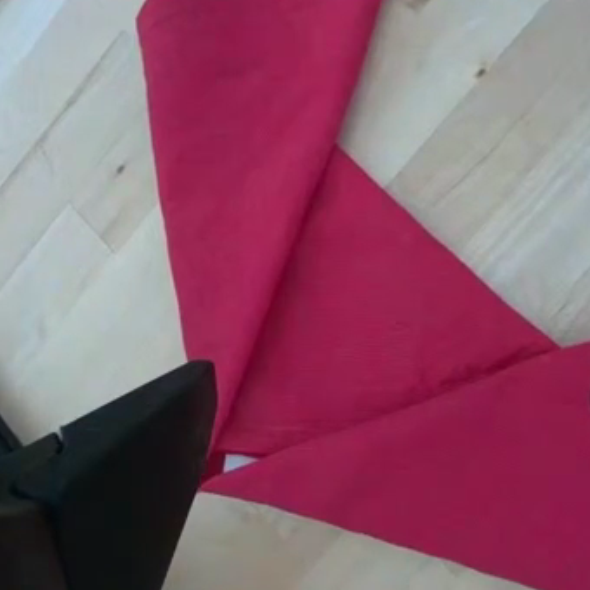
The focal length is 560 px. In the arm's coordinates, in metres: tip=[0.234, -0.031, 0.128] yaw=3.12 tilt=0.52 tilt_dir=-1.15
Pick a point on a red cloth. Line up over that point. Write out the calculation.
Red cloth: at (406, 398)
Where the gripper would land: (460, 373)
Offset right in the image ≈ -0.024 m
Offset up in the image ≈ -0.011 m
Image right, in the arm's axes = (cos(yaw), sin(yaw)) = (cos(3.12), sin(3.12)) = (-1.000, 0.022)
Image up, in the arm's axes = (-sin(yaw), cos(yaw)) = (-0.022, -1.000)
Move = offset right × image right + offset up × image up = -0.024 × (-1.000, 0.022) + (-0.011) × (-0.022, -1.000) = (0.024, 0.010) m
Goal = tip + move = (0.234, -0.031) + (0.024, 0.010) = (0.258, -0.021) m
Length of the move = √(0.024² + 0.010²) = 0.026 m
Lined up to begin with (within 0.02 m)? 0.026 ≥ 0.02, so no
